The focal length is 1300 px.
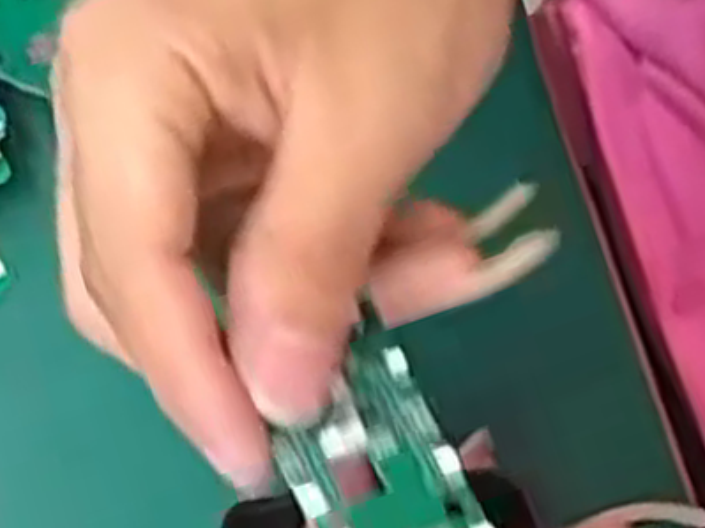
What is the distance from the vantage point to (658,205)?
0.467 meters

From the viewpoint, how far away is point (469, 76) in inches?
9.44

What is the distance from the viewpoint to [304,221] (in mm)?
226

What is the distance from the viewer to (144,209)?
212mm

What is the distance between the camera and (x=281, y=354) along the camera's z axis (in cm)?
22.6

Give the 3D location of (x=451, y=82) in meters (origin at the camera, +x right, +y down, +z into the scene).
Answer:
(0.017, -0.032, 0.238)

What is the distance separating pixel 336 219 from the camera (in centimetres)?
22.8

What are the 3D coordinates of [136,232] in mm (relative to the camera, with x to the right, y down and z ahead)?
(-35, -5, 212)

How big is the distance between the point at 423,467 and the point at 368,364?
23 millimetres

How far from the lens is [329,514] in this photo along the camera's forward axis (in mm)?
222

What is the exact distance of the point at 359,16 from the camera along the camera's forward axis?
0.230 metres

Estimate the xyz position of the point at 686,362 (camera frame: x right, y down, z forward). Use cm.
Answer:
(10.8, 3.3, 45.2)

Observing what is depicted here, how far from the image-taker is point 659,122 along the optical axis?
1.568ft
